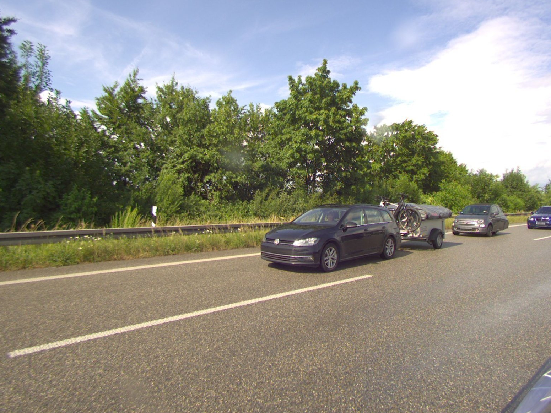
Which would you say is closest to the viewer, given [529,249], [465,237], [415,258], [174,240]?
[415,258]

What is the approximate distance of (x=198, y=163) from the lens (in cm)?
2048

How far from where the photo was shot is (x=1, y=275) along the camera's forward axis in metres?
7.10

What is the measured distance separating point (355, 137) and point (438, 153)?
23973 mm

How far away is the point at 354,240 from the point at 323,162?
15074 mm

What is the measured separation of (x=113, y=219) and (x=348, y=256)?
23.9 feet

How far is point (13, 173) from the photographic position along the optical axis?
10.5 meters

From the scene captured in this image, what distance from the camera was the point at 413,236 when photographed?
11.4 meters

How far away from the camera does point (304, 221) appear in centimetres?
867

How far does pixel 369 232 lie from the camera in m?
8.58

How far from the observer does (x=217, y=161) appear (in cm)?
1882

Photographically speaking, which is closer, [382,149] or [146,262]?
[146,262]

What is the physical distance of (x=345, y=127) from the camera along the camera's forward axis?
62.3 ft

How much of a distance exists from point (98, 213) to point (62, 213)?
150 cm

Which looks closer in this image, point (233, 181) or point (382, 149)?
point (233, 181)

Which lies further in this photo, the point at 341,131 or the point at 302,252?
the point at 341,131

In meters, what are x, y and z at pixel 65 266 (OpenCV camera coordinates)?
(-4.82, 1.33, 8.07)

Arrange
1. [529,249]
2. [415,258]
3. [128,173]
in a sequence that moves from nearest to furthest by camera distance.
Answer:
[415,258] < [529,249] < [128,173]

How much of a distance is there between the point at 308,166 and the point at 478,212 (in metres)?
8.41

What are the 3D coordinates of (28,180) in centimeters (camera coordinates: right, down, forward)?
(-733, -74, 1037)

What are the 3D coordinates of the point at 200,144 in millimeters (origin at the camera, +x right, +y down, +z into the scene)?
(-4294, -3430, 20217)

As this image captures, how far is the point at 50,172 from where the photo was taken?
11.6 m

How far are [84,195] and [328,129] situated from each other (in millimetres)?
11977
